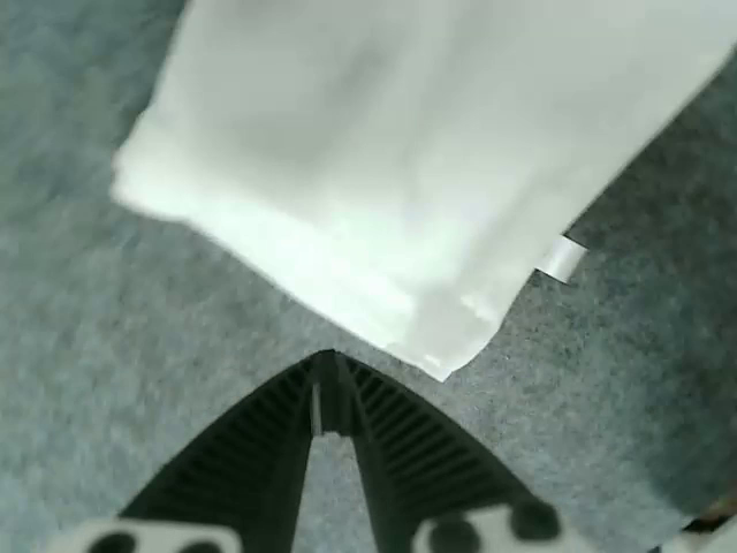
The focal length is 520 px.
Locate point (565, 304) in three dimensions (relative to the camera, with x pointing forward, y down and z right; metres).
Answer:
(0.195, 0.010, 0.075)

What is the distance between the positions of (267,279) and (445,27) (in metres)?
0.10

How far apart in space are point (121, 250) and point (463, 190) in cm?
12.2

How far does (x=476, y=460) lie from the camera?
0.09 metres

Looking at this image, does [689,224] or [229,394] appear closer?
[689,224]

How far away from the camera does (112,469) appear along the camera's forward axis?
0.737ft

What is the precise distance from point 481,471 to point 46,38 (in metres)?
0.17

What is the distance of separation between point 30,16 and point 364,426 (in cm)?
15.7

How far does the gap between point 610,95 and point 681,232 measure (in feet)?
0.19

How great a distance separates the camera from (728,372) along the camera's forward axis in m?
0.21

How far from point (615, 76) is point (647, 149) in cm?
2.7

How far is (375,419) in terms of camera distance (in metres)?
0.11

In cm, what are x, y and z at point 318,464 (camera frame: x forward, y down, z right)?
(22.3, 8.0, -2.1)

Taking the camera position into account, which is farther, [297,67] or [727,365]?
[727,365]

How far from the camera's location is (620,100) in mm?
166

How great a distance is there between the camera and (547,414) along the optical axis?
21.4cm

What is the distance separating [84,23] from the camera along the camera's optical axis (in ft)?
0.51

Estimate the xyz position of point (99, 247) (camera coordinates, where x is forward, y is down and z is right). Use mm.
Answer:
(185, -11, -95)

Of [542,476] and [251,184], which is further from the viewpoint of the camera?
[542,476]

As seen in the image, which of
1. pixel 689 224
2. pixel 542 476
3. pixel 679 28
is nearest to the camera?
pixel 679 28

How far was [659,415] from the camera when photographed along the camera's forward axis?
0.701 ft

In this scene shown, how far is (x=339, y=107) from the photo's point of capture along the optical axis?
0.548 ft

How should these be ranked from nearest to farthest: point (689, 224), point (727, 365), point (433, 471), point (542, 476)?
point (433, 471), point (689, 224), point (727, 365), point (542, 476)
